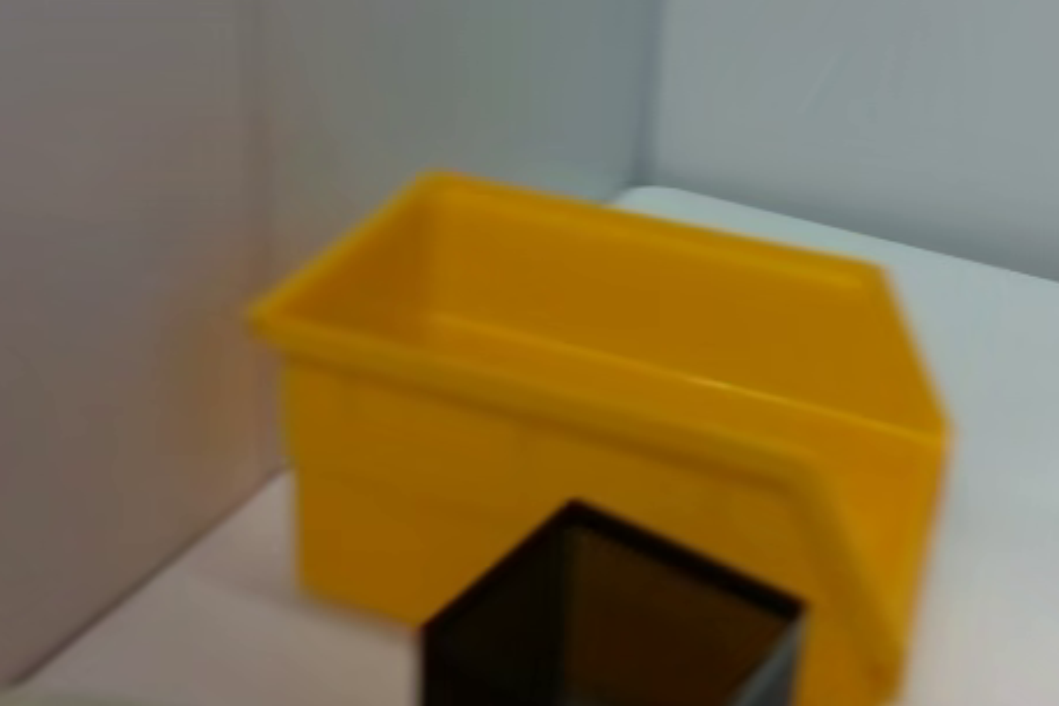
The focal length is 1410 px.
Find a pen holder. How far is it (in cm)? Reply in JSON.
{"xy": [611, 651], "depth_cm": 40.4}
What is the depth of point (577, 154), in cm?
80.3
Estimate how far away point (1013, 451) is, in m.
0.640
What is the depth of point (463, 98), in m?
0.657
